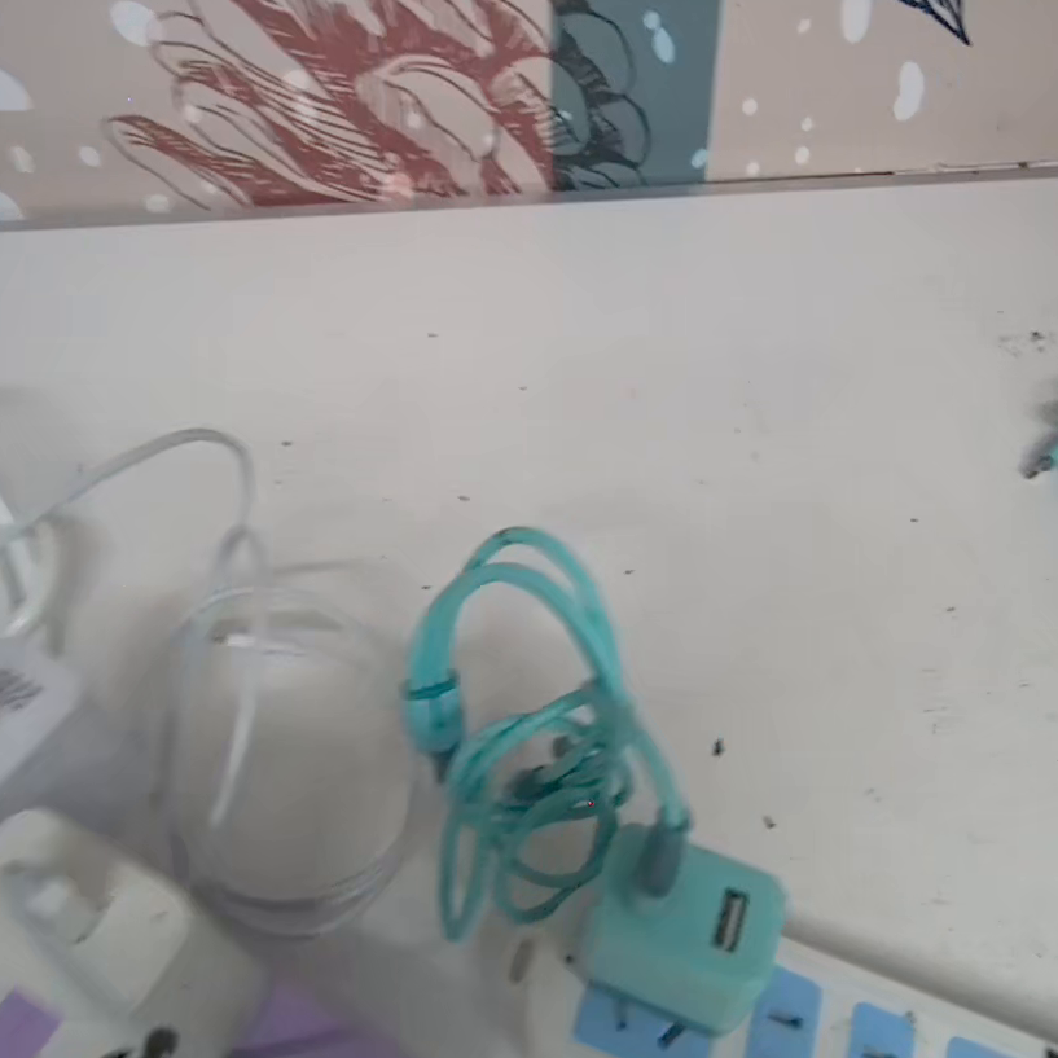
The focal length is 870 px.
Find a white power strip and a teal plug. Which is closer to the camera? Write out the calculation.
White power strip: at (851, 1050), depth: about 21.6 cm
Teal plug: at (677, 943), depth: about 18.3 cm
Compare the depths: 18.3 < 21.6
Closer to the camera: teal plug
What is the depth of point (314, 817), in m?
0.269
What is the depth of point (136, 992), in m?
0.159
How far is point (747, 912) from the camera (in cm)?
18.8
